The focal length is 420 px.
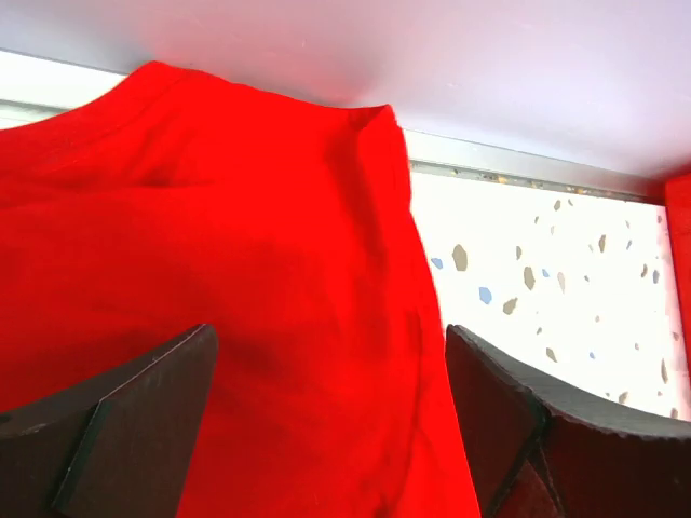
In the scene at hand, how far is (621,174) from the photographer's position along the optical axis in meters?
0.413

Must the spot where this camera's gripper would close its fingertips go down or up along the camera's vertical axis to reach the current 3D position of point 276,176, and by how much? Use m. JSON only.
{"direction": "up", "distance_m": 0.067}

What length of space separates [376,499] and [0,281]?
193 millimetres

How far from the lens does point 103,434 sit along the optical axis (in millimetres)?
79

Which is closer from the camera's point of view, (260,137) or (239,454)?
(239,454)

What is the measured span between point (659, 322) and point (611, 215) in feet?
0.396

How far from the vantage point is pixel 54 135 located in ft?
0.545

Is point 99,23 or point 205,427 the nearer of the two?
point 99,23

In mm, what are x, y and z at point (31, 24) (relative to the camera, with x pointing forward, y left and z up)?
(156, 120, 89)

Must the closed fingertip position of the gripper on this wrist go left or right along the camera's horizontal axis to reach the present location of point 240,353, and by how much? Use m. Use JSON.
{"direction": "left", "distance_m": 0.043}

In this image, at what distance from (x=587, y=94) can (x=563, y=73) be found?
39 millimetres

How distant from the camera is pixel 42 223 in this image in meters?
0.157

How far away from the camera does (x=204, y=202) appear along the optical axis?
0.629ft

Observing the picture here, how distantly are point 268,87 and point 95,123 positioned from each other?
0.082 meters

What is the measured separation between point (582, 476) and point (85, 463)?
3.27 inches

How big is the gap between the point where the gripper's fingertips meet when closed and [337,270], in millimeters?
75

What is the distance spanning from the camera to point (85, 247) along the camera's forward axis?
0.165m

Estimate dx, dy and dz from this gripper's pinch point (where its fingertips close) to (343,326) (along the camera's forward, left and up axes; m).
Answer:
(0.071, -0.004, -0.009)

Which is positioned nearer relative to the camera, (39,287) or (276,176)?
(39,287)

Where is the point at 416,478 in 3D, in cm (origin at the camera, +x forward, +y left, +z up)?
(22.9, -3.5, -11.8)

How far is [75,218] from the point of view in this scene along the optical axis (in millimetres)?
163

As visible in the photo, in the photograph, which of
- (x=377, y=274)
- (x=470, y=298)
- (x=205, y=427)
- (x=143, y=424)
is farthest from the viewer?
(x=470, y=298)

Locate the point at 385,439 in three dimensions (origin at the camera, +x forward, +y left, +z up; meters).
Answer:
(0.223, -0.018, -0.094)

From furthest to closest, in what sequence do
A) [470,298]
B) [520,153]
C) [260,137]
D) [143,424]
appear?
[520,153], [470,298], [260,137], [143,424]

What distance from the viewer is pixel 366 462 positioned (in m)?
0.216

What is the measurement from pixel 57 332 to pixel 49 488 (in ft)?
0.376

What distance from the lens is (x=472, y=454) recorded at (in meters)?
0.117
